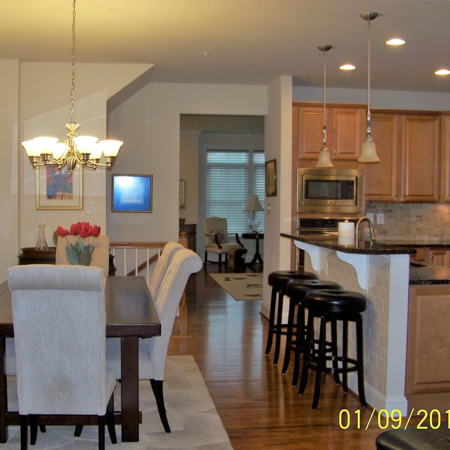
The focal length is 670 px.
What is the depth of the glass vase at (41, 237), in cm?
646.5
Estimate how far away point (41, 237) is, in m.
6.40
